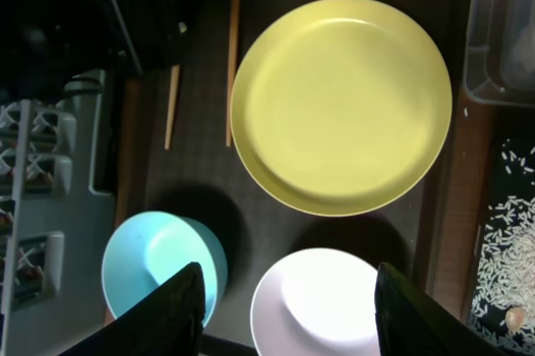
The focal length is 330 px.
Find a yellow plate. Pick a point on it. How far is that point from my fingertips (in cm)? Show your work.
Where the fingertips would meet: at (285, 292), depth ≈ 9.5 cm
Yellow plate: at (342, 107), depth ≈ 29.2 cm
Ahead = object depth − fingertip depth = 29.2 − 9.5 = 19.7 cm
Right of the fingertips ≈ 5.0 cm
Down from the fingertips ≈ -9.1 cm
Total distance = √(ahead² + right² + down²) = √(19.7² + 5.0² + (-9.1)²) = 22.3 cm
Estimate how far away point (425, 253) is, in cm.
27.2
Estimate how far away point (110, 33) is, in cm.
19.2
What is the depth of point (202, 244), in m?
0.291
